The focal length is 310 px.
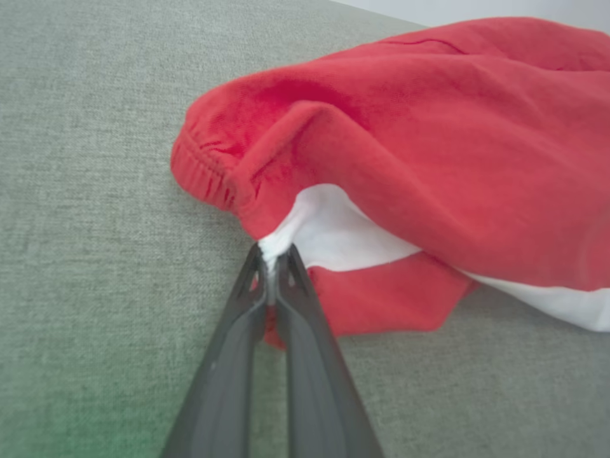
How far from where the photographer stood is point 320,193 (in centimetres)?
10.8

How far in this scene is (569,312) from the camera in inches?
5.73

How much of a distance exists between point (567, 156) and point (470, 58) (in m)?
0.058

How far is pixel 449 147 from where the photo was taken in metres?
0.123

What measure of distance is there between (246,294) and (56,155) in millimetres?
96

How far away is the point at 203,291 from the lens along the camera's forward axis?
103 millimetres

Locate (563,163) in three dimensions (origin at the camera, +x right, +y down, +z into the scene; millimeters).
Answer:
(103, -26, 133)

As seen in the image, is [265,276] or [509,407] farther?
[509,407]

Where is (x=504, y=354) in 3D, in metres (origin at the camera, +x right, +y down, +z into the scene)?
(0.086, 0.055, 0.140)

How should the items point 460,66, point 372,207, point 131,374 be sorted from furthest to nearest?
point 460,66
point 372,207
point 131,374

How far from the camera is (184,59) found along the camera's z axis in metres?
0.165

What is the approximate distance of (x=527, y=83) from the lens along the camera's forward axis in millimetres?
145

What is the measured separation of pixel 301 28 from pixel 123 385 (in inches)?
10.11

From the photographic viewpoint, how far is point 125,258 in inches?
3.88

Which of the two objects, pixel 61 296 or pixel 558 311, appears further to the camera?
pixel 558 311

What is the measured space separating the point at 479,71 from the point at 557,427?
0.152m

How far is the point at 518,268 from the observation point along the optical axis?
0.396 ft

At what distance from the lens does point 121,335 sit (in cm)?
8.8

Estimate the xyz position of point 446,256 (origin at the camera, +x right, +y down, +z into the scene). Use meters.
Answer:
(0.049, 0.010, 0.114)

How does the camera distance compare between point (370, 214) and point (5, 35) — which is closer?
point (370, 214)

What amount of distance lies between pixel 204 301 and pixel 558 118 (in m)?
0.171

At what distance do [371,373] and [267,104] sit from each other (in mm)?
101

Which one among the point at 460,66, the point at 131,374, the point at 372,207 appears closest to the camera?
the point at 131,374
